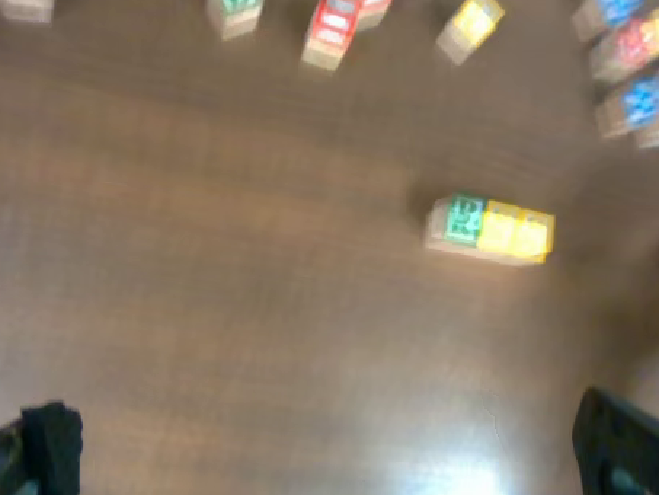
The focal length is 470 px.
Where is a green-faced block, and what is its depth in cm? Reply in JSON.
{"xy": [466, 208], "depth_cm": 36.6}
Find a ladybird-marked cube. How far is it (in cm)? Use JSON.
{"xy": [469, 29], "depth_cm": 38.9}
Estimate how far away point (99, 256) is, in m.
0.326
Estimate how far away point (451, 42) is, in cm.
40.5
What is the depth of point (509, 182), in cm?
41.3
